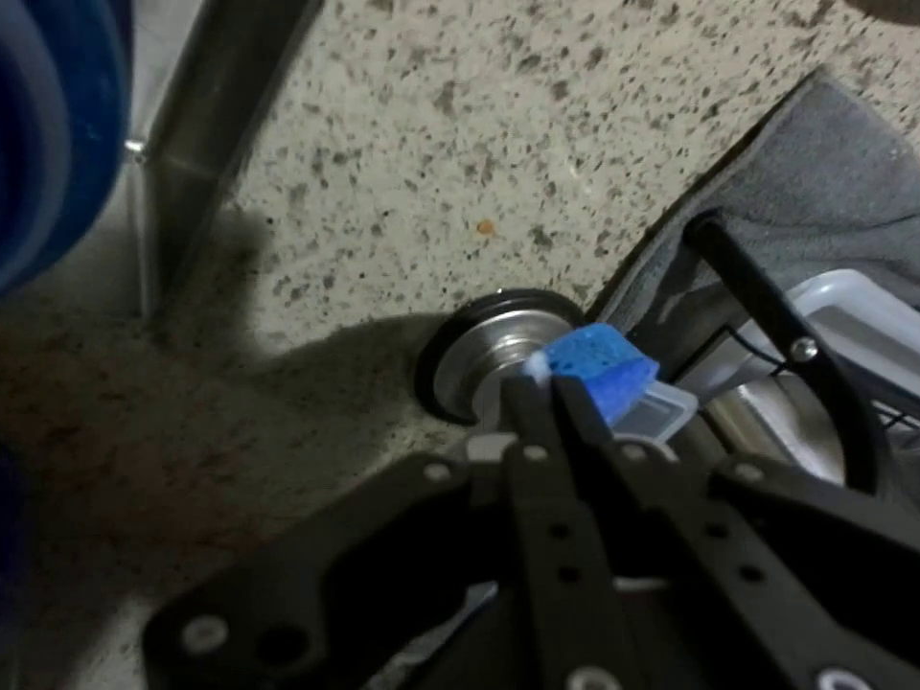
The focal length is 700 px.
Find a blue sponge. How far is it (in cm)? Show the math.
Position in the image: (592, 356)
Edges: (568, 334), (638, 399)
Size in pixels = sqrt((638 - 568)^2 + (399 - 334)^2) = 96 px
True size ≈ 2.5 cm
Distance from the camera = focal length * true size / size in pixels = 700 * 2.5 / 96 = 18.2 cm
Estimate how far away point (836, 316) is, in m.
0.289
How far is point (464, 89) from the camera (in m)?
0.232
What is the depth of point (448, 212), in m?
0.264
